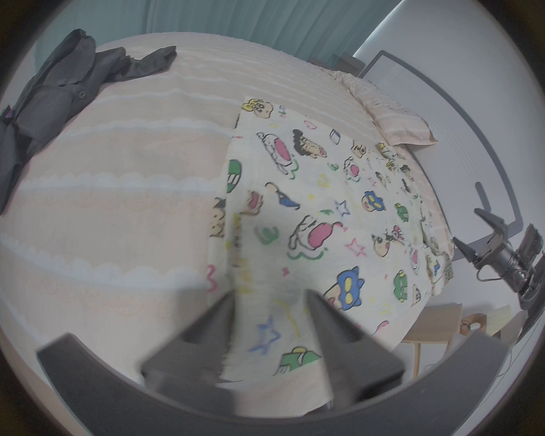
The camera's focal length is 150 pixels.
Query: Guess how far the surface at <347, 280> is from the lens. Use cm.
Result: About 12.2 cm.
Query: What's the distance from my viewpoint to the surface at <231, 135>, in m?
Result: Roughly 0.149 m.
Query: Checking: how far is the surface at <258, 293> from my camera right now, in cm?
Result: Depth: 9.3 cm.
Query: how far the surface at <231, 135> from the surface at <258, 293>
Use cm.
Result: That's roughly 15.9 cm.
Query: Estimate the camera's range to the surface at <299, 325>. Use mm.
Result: The depth is 93 mm.
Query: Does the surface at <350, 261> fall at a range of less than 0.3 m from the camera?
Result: Yes
